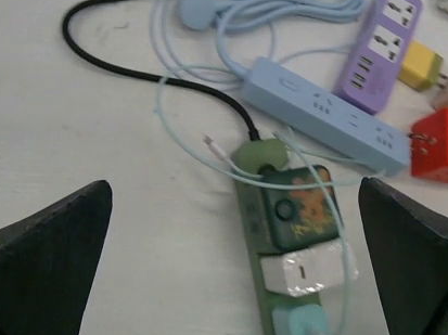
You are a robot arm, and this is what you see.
Looking through the back of a transparency of this image, is the purple power strip @ <367, 80> on the left or right of the light blue power strip @ <272, 89>?
Answer:
left
To bring the purple power strip @ <367, 80> horizontally closer to the light blue power strip @ <272, 89>, is moving it leftward in the image the wrong way?
Answer:
no
In a selfie-style mirrored version of this photo, is the yellow plug on the right side?
Answer:
no
Ignoring the half of the frame that the yellow plug is missing from, which half remains to look at, right or left?
Answer:
right
